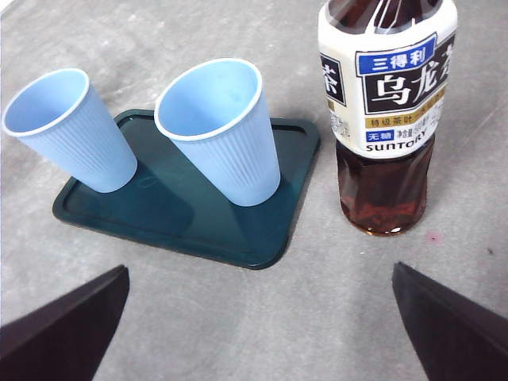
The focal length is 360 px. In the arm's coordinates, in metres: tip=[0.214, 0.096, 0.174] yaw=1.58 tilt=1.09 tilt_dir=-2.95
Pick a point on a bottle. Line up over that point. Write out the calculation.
Bottle: at (386, 49)
Going straight down, the gripper lands at: (334, 374)
Offset right in the picture ≈ 0.060 m
Offset up in the picture ≈ 0.083 m
Picture right, in the arm's axes = (cos(yaw), sin(yaw)) = (cos(1.58), sin(1.58)) = (-0.009, 1.000)
Picture up, in the arm's axes = (-sin(yaw), cos(yaw)) = (-1.000, -0.009)
Move = offset right · picture right + offset up · picture up = 0.060 · (-0.009, 1.000) + 0.083 · (-1.000, -0.009) = (-0.084, 0.059) m
Goal = tip + move = (0.214, 0.096) + (-0.084, 0.059) = (0.130, 0.155) m
Distance to move = √((-0.084)² + 0.059²) = 0.103 m
Lined up before moving (within 0.02 m)? 0.103 ≥ 0.02, so no
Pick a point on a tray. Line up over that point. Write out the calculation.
Tray: at (168, 208)
Going straight down, the gripper lands at: (334, 374)
Offset right in the picture ≈ -0.137 m
Offset up in the picture ≈ 0.147 m
Picture right, in the arm's axes = (cos(yaw), sin(yaw)) = (cos(1.58), sin(1.58)) = (-0.009, 1.000)
Picture up, in the arm's axes = (-sin(yaw), cos(yaw)) = (-1.000, -0.009)
Move = offset right · picture right + offset up · picture up = -0.137 · (-0.009, 1.000) + 0.147 · (-1.000, -0.009) = (-0.146, -0.138) m
Goal = tip + move = (0.214, 0.096) + (-0.146, -0.138) = (0.068, -0.042) m
Distance to move = √((-0.146)² + (-0.138)²) = 0.201 m
Lined up before moving (within 0.02 m)? 0.201 ≥ 0.02, so no
